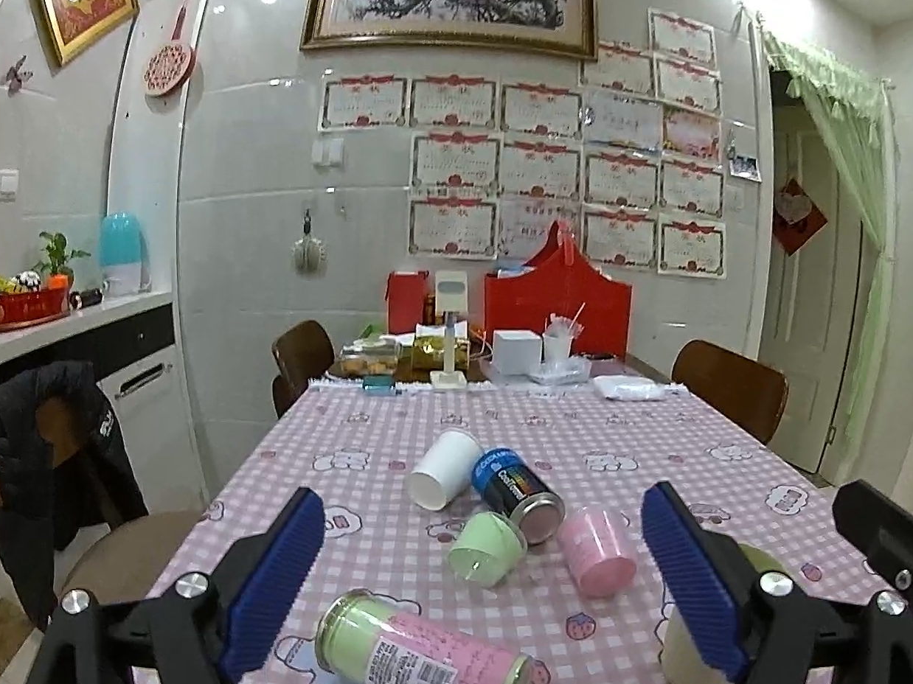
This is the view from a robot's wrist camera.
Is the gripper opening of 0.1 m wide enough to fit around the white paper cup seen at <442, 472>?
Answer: Yes.
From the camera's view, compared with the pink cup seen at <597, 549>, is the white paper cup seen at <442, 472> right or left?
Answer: left
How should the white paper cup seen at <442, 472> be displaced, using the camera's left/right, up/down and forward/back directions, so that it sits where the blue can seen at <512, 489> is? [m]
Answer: 0.074 right, 0.006 down and 0.049 back
